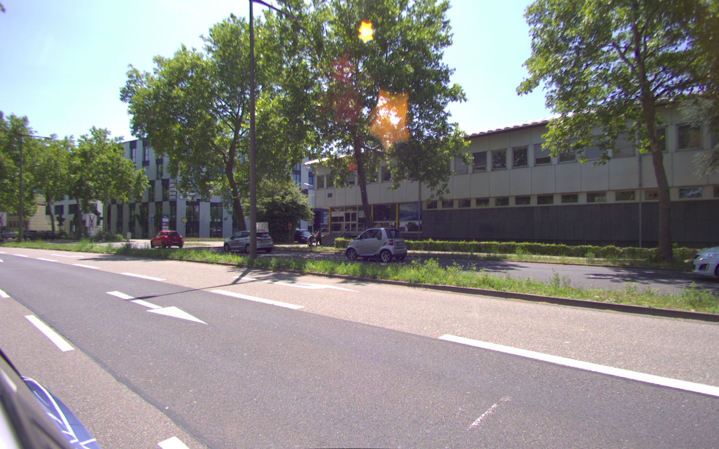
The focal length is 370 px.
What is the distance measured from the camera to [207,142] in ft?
86.5

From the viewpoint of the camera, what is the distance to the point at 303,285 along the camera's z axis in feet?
32.8

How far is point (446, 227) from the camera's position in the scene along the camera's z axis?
3073 centimetres

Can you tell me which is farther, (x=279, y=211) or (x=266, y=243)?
(x=279, y=211)

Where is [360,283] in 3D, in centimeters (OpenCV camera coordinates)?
(17, 164, 1058)

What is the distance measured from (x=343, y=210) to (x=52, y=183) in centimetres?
4536

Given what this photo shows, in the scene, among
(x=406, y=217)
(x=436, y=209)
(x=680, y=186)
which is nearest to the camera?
(x=680, y=186)

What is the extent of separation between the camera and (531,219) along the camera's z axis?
2640 cm

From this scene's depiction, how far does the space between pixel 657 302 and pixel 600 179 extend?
1953 centimetres

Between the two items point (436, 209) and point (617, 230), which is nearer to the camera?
point (617, 230)

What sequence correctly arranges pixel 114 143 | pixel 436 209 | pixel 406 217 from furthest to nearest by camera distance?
pixel 114 143 > pixel 406 217 > pixel 436 209

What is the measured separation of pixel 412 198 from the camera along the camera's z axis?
3246 cm

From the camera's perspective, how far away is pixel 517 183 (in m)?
26.6

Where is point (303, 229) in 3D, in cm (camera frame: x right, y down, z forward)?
(-1063, 133, 7816)

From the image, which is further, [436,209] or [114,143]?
[114,143]

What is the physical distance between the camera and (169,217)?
6420 centimetres

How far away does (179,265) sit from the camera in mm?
16493

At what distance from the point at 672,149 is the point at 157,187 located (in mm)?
69003

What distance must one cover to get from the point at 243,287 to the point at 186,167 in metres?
25.9

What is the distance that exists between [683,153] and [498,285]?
1980 cm

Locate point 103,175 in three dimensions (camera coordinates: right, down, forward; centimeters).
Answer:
(-3263, -604, 4878)

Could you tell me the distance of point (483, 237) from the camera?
28654 mm

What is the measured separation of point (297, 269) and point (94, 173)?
185ft
